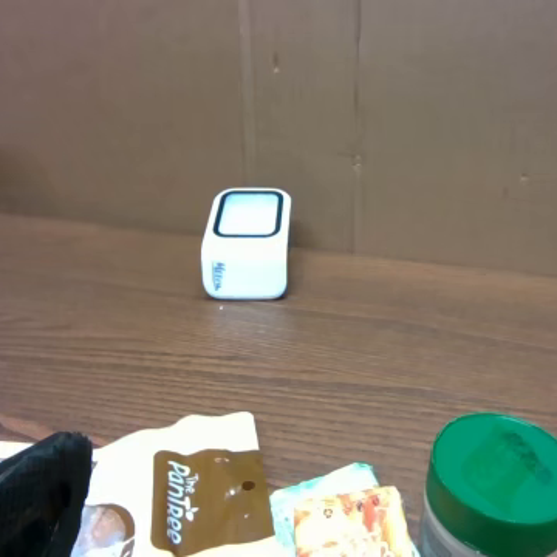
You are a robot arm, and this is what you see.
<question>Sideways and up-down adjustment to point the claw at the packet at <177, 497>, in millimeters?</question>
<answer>left by 87 mm, then down by 156 mm</answer>
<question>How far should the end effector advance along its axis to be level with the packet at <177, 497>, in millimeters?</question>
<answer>approximately 129 mm</answer>
